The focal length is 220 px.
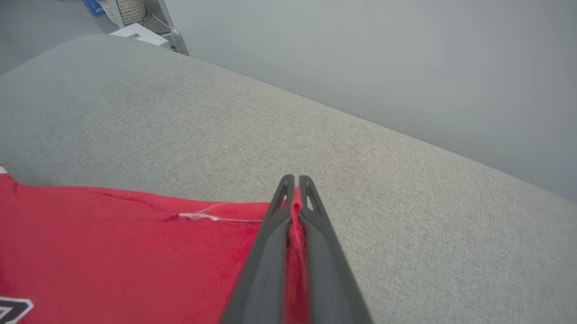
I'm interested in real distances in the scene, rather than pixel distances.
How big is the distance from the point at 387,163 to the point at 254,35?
1.506 ft

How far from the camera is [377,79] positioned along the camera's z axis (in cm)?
45.4

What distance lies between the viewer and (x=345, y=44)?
436 millimetres

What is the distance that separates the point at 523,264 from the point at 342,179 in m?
0.203

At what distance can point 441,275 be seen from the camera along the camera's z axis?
206 mm

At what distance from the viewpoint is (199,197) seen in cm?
24.4

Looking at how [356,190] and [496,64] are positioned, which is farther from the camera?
[496,64]

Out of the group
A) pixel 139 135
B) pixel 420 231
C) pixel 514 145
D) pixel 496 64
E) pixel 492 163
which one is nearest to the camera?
pixel 420 231

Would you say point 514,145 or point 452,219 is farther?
point 514,145

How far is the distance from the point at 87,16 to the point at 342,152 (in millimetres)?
2044

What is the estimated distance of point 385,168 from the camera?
0.278m

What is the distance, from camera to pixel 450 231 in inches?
9.13

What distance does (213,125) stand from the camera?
307 mm

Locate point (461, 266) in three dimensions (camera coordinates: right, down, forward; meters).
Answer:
(0.171, 0.104, 0.212)

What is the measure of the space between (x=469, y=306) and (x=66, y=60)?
722mm

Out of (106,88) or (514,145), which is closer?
(106,88)

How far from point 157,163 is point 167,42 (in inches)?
32.02

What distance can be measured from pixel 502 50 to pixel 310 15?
1.056 ft

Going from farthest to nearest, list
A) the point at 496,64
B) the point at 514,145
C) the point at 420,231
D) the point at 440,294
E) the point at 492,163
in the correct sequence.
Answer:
the point at 492,163 → the point at 514,145 → the point at 496,64 → the point at 420,231 → the point at 440,294

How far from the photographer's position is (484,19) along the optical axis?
29.6 centimetres

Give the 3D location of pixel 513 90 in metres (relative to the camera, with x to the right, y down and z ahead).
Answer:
(0.361, -0.114, 0.338)

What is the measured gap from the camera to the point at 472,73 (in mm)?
353

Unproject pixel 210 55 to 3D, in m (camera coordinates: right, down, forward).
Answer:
(-0.249, -0.342, 0.710)
